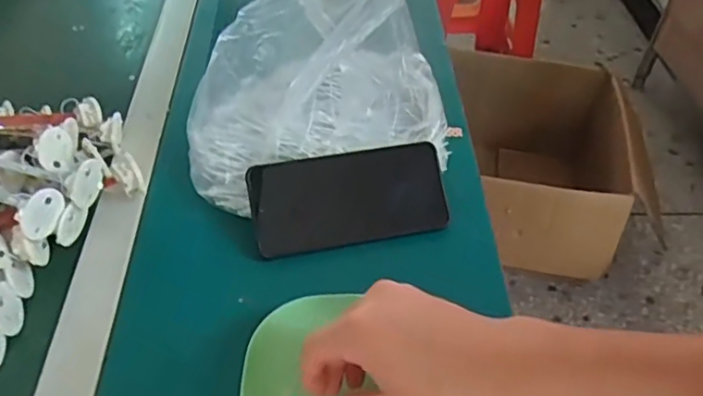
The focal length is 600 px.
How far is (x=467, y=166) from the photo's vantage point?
56.0cm

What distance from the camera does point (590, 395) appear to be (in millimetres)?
314

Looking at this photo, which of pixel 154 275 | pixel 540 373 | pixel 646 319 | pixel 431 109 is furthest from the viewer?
pixel 646 319

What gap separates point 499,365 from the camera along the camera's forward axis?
0.319 m

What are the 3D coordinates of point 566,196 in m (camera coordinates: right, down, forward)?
(0.422, -0.003, 1.183)

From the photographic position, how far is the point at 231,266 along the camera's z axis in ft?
1.571

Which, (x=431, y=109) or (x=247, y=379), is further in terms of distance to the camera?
(x=431, y=109)

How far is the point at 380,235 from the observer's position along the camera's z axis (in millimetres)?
513

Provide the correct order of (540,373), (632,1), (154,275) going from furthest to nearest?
(632,1), (154,275), (540,373)

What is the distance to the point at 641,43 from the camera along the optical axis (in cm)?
218.5

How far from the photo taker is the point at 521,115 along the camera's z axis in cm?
155.7

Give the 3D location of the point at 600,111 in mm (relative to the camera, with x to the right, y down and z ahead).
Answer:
(625, -217, 1512)

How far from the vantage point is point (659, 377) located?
1.051 ft

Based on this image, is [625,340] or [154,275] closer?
[625,340]

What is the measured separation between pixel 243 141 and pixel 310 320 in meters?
0.186

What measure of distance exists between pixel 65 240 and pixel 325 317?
8.50 inches

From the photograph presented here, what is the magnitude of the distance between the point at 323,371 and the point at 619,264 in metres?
1.245

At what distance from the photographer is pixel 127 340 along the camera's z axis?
0.438m

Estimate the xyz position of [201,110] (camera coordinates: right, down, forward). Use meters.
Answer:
(-0.137, -0.080, 0.552)

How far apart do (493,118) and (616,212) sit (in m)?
0.479

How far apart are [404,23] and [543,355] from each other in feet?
1.276

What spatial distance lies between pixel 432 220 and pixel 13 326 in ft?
1.094

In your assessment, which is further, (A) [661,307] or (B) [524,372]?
(A) [661,307]
